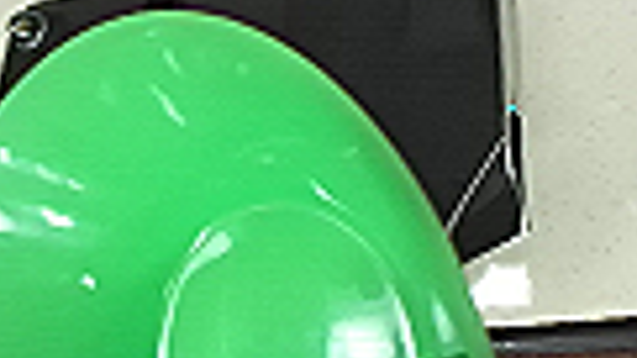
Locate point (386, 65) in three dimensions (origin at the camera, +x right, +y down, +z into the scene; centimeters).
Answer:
(6.7, -11.0, 45.8)

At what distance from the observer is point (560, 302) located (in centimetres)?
64.3

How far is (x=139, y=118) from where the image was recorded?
0.189 meters

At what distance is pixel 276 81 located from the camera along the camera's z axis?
165mm

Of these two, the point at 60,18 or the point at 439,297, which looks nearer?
the point at 439,297

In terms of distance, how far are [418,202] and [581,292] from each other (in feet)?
2.026

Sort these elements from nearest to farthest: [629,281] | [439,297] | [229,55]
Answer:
[439,297]
[229,55]
[629,281]

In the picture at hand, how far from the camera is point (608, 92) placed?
2.103 ft

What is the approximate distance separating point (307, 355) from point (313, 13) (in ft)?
1.331

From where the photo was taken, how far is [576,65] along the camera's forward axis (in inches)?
25.99

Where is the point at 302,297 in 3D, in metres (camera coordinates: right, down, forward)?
(-0.005, 0.044, 0.178)

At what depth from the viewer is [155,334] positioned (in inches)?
7.69

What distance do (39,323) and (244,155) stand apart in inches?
3.97

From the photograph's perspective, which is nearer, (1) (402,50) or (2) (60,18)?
(1) (402,50)

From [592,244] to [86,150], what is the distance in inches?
25.46

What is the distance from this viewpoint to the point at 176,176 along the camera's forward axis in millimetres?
193

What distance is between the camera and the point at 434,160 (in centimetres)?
42.0
